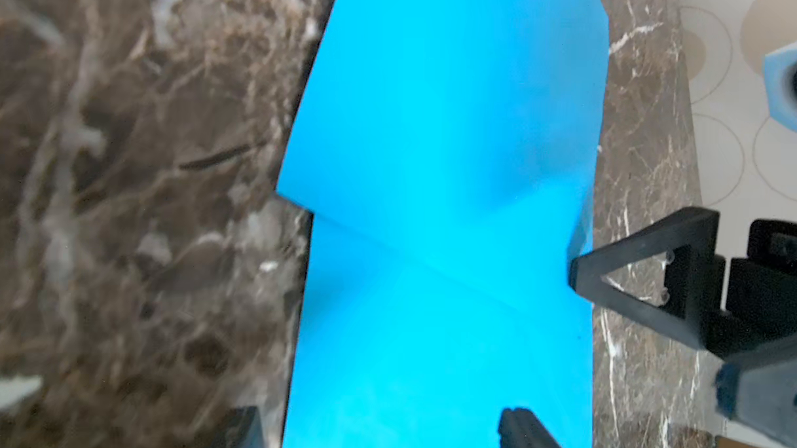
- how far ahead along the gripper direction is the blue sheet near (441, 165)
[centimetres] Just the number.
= 7.8
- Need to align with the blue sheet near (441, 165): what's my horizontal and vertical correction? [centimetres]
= 2.3 right, then 2.3 up
